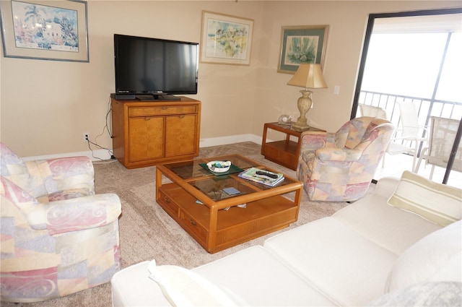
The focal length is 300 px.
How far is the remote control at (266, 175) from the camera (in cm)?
271.3
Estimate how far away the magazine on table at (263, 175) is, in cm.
265.8
